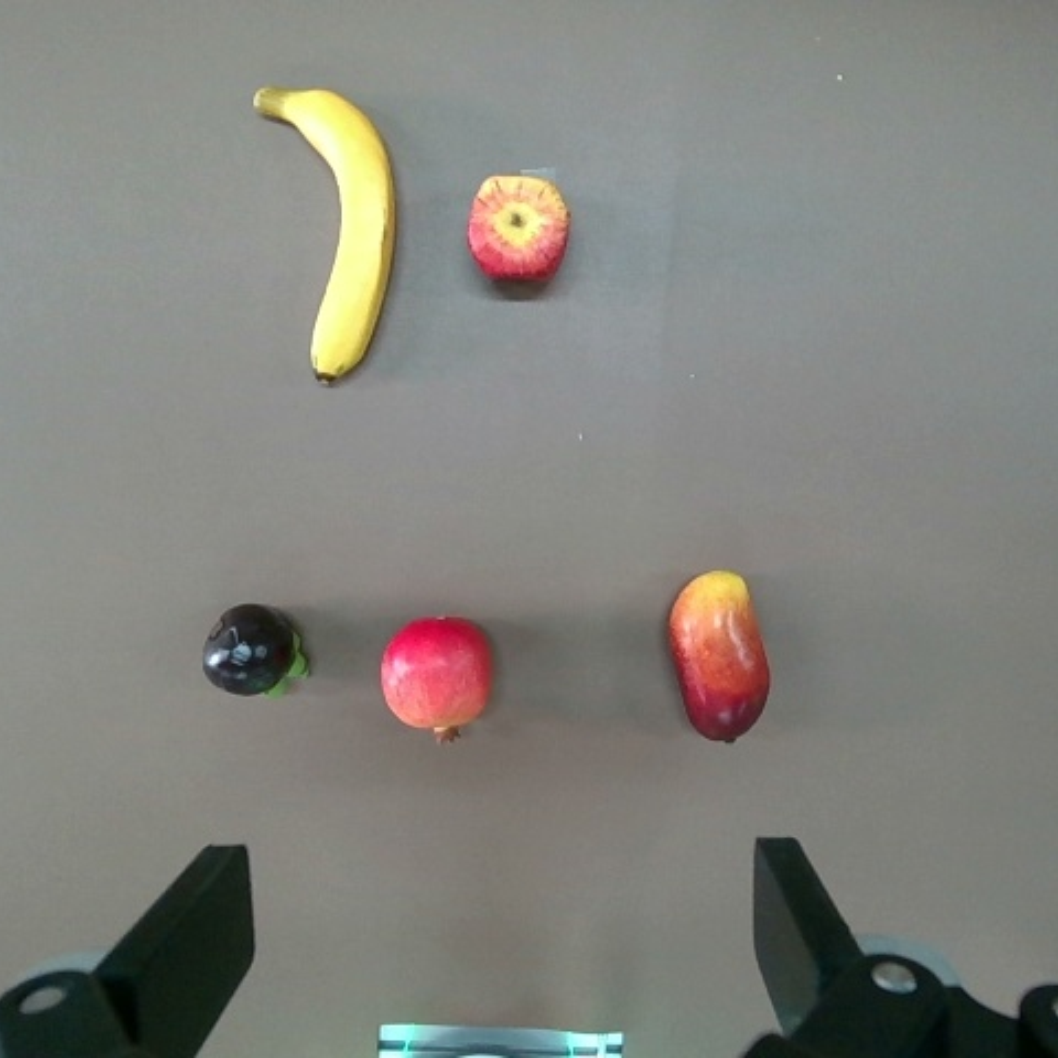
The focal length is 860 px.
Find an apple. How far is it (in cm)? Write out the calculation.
Location: (519, 221)
Edge pixels: (516, 277), (521, 174)
Size in pixels = √((521 - 516)² + (277 - 174)²) = 103 px
Physical size ≈ 6.3 cm
Distance = focal length · physical size / size in pixels = 860 · 6.3 / 103 = 52.6 cm
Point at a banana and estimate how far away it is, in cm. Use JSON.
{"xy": [327, 120], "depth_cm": 54.3}
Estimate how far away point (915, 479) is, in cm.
61.7
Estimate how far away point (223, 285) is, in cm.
58.2
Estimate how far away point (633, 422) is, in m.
0.605
